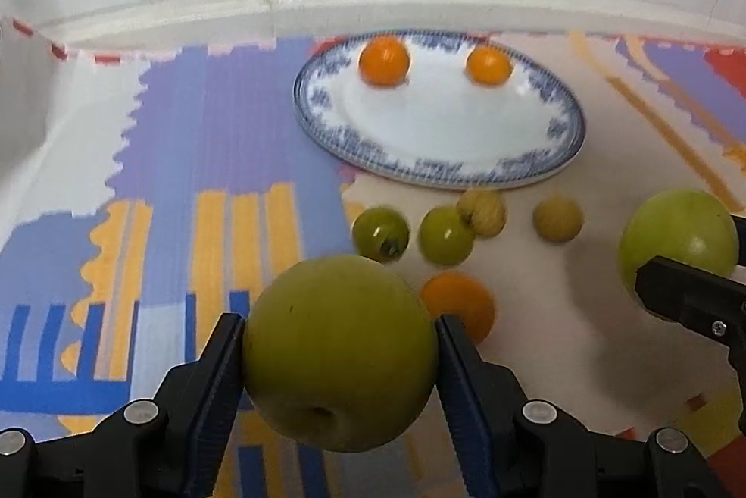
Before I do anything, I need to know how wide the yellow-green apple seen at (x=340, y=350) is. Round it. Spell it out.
four centimetres

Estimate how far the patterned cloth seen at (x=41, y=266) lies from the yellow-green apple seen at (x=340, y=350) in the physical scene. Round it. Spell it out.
twenty-two centimetres

